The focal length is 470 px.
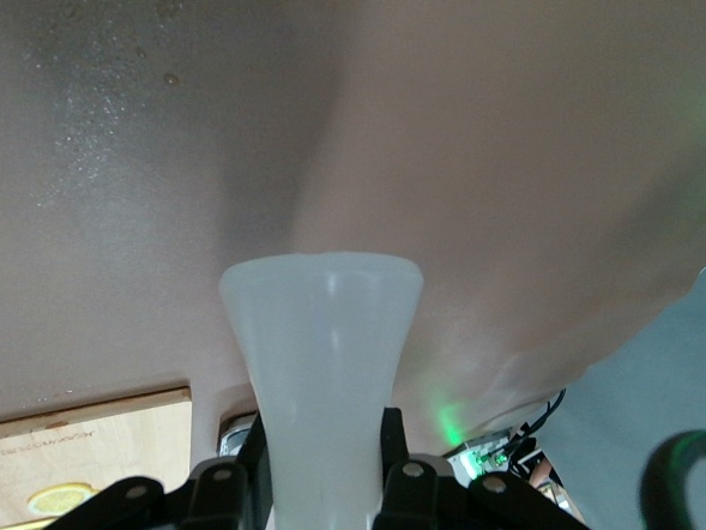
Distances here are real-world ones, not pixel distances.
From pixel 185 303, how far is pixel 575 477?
204.4 cm

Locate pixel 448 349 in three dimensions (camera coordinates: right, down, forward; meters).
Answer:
(0.130, 0.114, 0.627)

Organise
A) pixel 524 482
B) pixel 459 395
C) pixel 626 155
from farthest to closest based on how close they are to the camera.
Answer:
pixel 459 395, pixel 626 155, pixel 524 482

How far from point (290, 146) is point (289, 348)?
7.09 inches

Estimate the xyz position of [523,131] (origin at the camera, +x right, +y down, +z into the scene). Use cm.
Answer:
(12.7, -10.0, 34.1)

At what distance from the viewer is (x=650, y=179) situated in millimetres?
461

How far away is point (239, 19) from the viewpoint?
214 millimetres

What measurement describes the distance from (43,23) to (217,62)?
0.232 ft

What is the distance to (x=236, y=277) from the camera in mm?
139

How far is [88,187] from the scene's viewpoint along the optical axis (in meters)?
0.255

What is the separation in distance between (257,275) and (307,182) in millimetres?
183

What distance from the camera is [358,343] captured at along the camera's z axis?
0.128 m

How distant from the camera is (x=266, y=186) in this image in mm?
298

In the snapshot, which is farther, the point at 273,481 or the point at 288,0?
the point at 288,0

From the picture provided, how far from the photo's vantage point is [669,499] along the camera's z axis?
0.269 meters

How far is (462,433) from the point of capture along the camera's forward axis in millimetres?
1068

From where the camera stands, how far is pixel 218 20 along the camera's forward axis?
0.695 ft

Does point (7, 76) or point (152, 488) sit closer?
point (152, 488)

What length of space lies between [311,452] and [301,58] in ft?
0.639

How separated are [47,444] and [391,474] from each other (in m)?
0.431

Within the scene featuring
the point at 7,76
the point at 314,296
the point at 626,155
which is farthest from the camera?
the point at 626,155

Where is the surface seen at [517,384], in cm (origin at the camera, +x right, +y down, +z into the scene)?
(31.9, 23.2, 89.5)

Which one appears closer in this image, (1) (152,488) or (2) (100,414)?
(1) (152,488)
